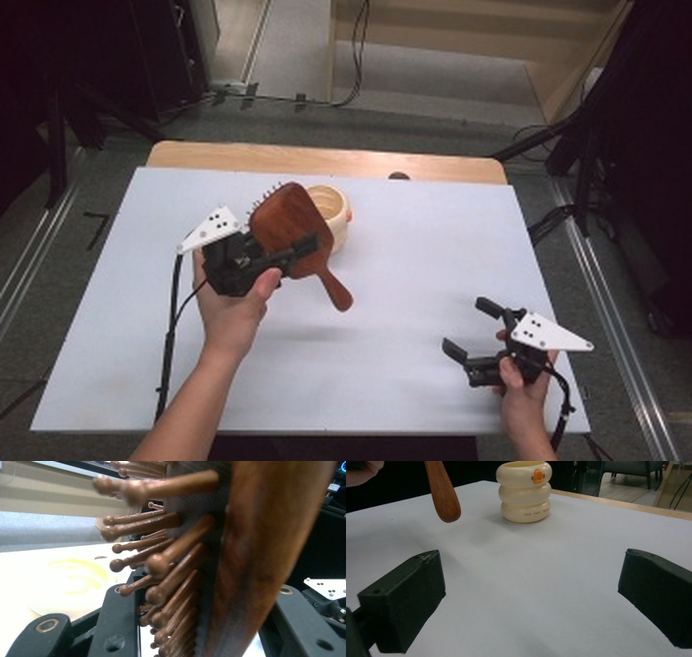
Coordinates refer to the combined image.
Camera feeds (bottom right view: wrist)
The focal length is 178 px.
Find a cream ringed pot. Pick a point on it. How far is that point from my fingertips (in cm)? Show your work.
Where the fingertips would meet: at (532, 569), depth ≈ 11.2 cm
Cream ringed pot: at (524, 492), depth ≈ 30.7 cm
Forward = object depth - fingertip depth = 30.7 - 11.2 = 19.5 cm
Right of the fingertips ≈ 0.1 cm
Down from the fingertips ≈ -12.2 cm
Total distance = sqrt(forward^2 + right^2 + down^2) = sqrt(19.5^2 + 0.1^2 + (-12.2)^2) = 23.0 cm
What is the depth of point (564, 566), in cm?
23.1
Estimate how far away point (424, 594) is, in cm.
7.3
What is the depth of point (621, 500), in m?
2.338
